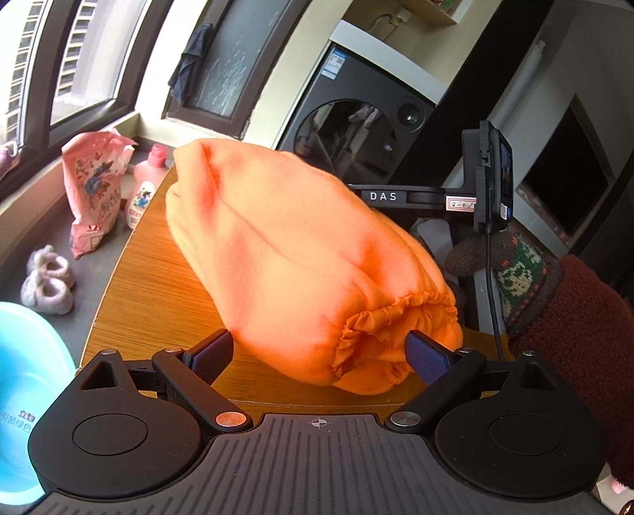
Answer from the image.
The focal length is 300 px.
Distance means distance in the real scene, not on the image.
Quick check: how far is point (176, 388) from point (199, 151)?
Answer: 152 mm
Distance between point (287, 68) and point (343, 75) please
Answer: 258 mm
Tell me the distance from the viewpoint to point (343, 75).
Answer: 1142 mm
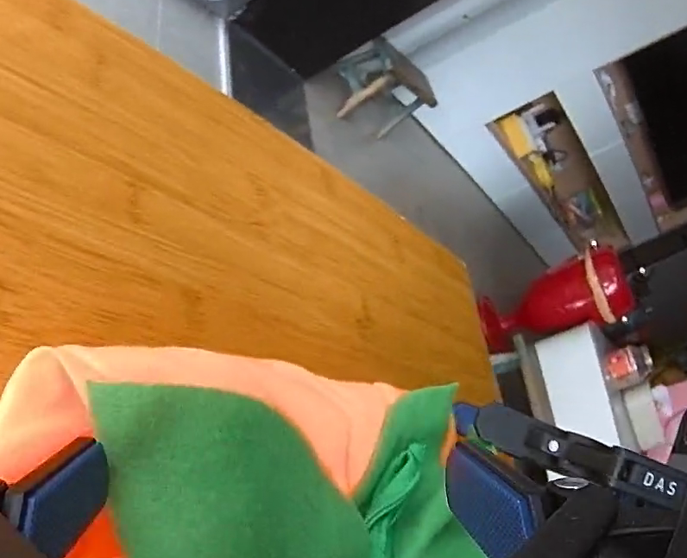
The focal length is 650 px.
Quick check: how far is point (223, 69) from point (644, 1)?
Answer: 1544 mm
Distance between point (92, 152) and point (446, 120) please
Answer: 2276 mm
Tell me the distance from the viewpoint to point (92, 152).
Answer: 239 mm
